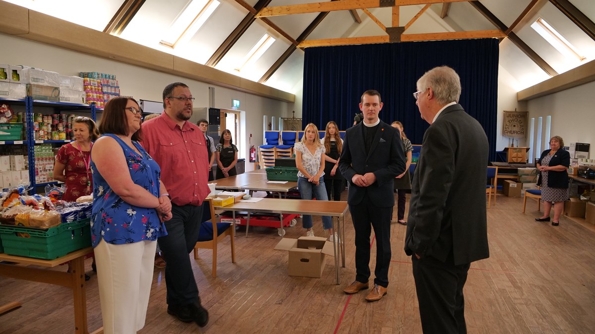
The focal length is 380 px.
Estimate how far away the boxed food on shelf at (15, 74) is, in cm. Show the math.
Edge pixels: (16, 65), (16, 83)
Real span ≈ 19.3 cm
Span in pixels = 83 - 65 = 18 px
Depth = focal length × real span / span in pixels = 380 × 19.3 / 18 = 407.4 cm
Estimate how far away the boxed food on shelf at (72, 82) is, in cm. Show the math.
Edge pixels: (59, 82), (83, 84)
Real span ≈ 31.7 cm
Span in pixels = √((83 - 59)² + (84 - 82)²) = 24 px
Depth = focal length × real span / span in pixels = 380 × 31.7 / 24 = 501.9 cm
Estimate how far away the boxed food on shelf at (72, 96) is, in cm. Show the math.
Edge pixels: (59, 94), (85, 97)
Real span ≈ 33.8 cm
Span in pixels = √((85 - 59)² + (97 - 94)²) = 26 px
Depth = focal length × real span / span in pixels = 380 × 33.8 / 26 = 494.0 cm
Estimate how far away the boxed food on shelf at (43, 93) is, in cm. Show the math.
Edge pixels: (26, 91), (59, 94)
Real span ≈ 39.4 cm
Span in pixels = √((59 - 26)² + (94 - 91)²) = 33 px
Depth = focal length × real span / span in pixels = 380 × 39.4 / 33 = 453.7 cm
